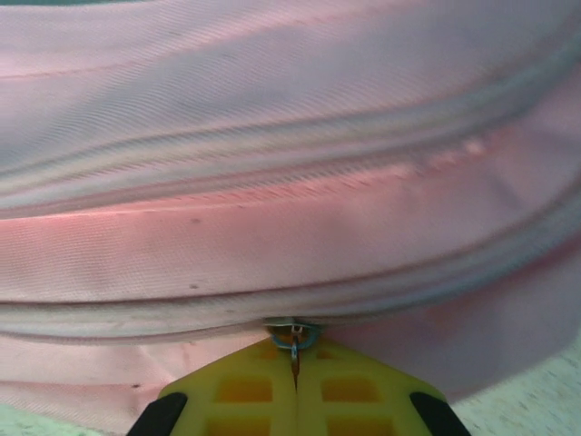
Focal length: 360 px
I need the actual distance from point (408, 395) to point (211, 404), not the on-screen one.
The distance is about 34 millimetres.
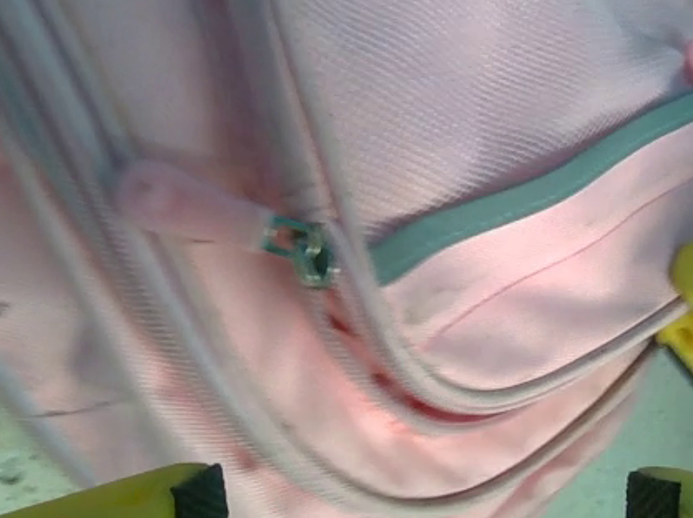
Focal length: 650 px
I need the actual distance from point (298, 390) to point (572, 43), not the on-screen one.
The distance is about 126 millimetres.
